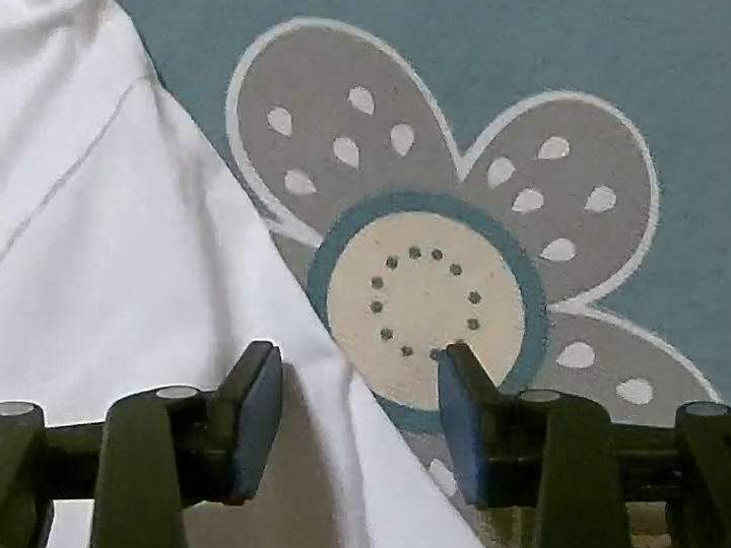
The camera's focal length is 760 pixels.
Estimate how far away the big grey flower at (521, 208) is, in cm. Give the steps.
Real span ≈ 10.0 cm
Edges: (298, 279), (654, 167)
Apparent span = √((654 - 298)² + (279 - 167)²) = 373 px
Depth = focal length · real span / apparent span = 760 · 10.0 / 373 = 20.4 cm
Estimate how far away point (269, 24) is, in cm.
22.0
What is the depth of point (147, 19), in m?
0.22
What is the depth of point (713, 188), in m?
0.20
